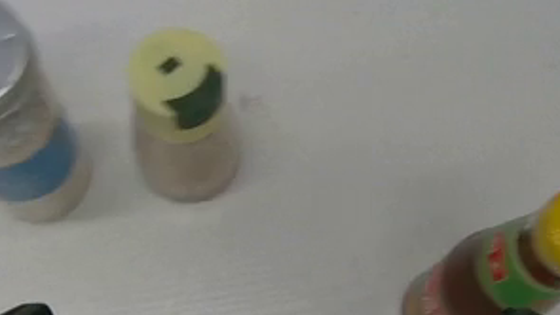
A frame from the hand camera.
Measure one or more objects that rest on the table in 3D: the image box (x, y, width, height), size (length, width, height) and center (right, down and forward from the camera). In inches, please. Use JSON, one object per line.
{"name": "bottle with yellow cap", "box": [129, 28, 110, 173], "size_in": [2.2, 2.0, 4.1], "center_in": [-1.9, -0.6, 15.9]}

